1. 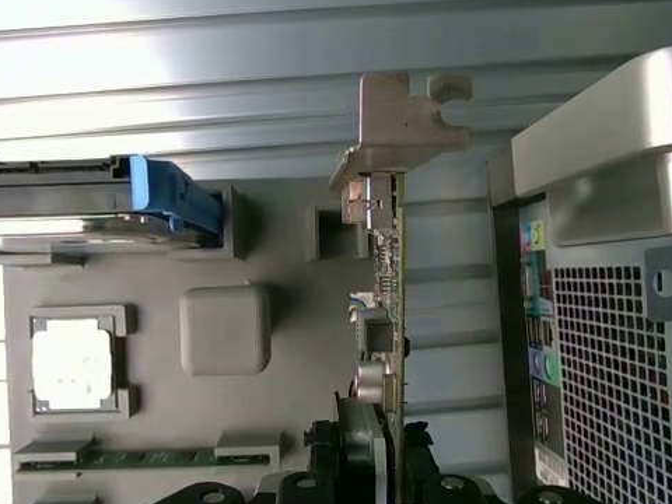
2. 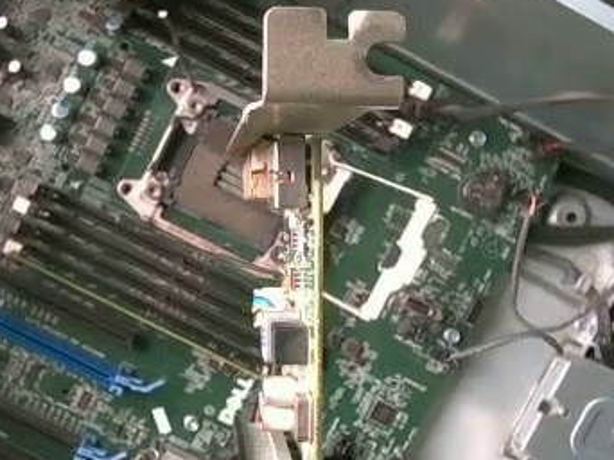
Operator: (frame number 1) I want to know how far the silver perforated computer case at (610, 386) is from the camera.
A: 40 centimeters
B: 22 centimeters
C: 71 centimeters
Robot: B
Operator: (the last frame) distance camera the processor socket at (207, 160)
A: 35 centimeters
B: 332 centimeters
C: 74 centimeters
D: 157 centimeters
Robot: A
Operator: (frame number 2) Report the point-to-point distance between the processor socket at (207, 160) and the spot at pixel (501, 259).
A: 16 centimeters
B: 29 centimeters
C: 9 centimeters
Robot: A
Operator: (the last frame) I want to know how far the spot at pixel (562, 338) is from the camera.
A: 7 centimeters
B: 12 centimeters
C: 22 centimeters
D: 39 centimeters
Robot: D
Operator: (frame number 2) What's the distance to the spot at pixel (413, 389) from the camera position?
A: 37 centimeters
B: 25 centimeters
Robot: A
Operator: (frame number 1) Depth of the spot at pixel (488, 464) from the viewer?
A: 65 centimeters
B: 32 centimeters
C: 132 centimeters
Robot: B
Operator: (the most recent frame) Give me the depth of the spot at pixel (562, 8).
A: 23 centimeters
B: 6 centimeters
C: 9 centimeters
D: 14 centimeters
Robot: A
